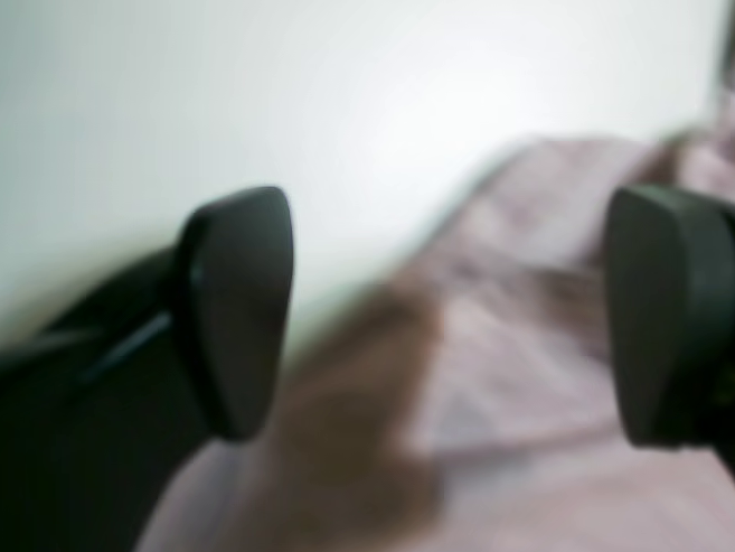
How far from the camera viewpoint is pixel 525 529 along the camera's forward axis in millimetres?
173

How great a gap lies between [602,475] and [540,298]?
0.058 metres

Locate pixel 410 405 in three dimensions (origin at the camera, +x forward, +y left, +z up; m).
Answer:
(0.167, -0.012, -0.035)

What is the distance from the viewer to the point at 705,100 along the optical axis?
0.630ft

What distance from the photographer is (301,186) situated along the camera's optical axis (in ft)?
0.532

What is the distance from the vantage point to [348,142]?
165 mm

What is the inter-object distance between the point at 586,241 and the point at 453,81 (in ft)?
0.206

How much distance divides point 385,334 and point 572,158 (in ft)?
0.259

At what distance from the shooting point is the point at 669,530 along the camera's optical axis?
0.183 m

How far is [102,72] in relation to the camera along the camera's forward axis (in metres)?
0.153

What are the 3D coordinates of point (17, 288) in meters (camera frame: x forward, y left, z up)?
(0.148, 0.077, -0.003)

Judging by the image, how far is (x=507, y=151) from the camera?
0.175 meters

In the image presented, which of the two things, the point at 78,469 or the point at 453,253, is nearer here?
the point at 78,469

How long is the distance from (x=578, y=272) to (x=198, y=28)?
124 mm

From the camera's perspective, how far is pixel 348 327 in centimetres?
16.4

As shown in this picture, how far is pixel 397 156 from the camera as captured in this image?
168 mm

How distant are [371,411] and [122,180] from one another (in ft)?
0.274

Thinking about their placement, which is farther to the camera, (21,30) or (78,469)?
(21,30)

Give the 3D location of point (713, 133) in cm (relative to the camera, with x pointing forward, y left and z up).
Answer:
(19.2, -11.8, 4.9)

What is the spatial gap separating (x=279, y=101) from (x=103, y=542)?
0.378ft

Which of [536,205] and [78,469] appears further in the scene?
[536,205]
